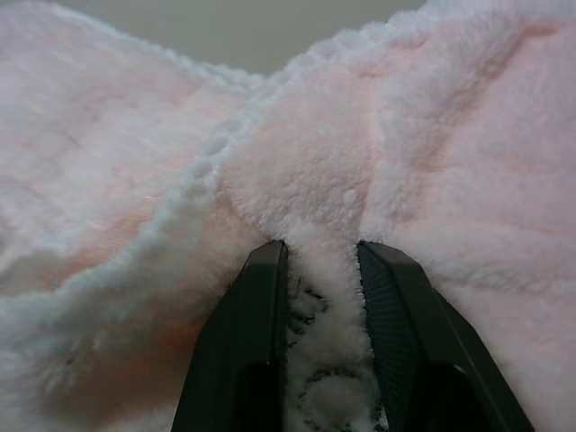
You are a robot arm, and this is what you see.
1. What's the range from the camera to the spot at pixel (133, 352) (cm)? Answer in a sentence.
Looking through the camera, the spot at pixel (133, 352) is about 7.2 centimeters away.
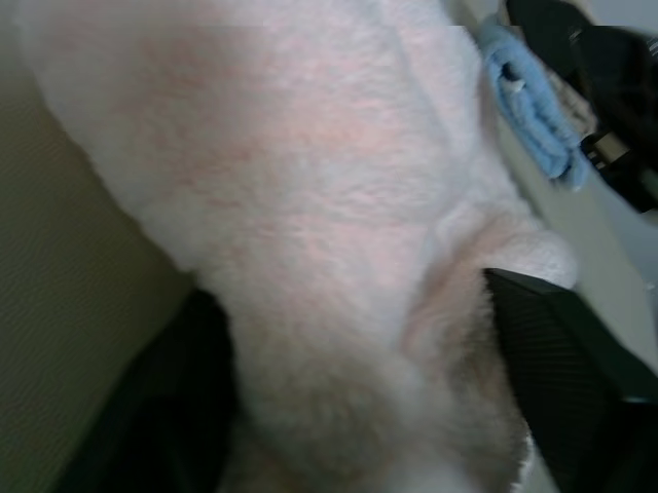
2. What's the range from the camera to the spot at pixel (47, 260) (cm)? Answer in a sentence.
Looking through the camera, the spot at pixel (47, 260) is about 7.3 centimeters away.
